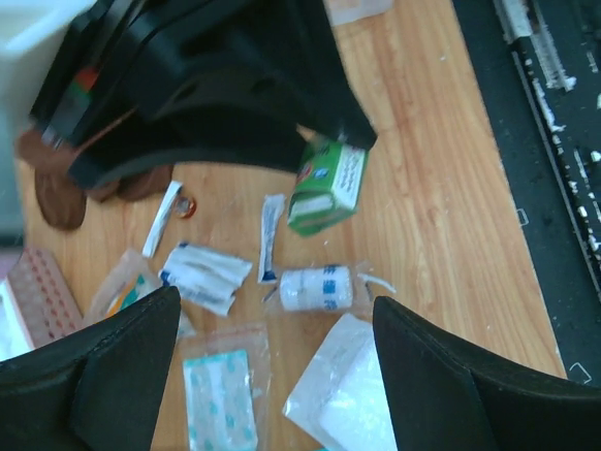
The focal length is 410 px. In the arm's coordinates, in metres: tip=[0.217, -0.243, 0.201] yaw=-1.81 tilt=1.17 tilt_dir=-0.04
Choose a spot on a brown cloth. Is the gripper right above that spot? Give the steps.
Brown cloth: at (60, 198)
Going straight down, the gripper lands at: (375, 332)
Offset right in the image ≈ -0.355 m
Offset up in the image ≈ 0.151 m
Image right, in the arm's axes = (cos(yaw), sin(yaw)) = (cos(-1.81), sin(-1.81)) = (-0.237, -0.972)
Image up, in the arm's axes = (-sin(yaw), cos(yaw)) = (0.972, -0.237)
Move = offset right · image right + offset up · image up = -0.355 · (-0.237, -0.972) + 0.151 · (0.972, -0.237) = (0.231, 0.309) m
New position = tip + move = (0.217, -0.243) + (0.231, 0.309) = (0.448, 0.066) m
Length of the move = √(0.231² + 0.309²) = 0.386 m
Lined up (within 0.02 m)? 0.386 ≥ 0.02, so no
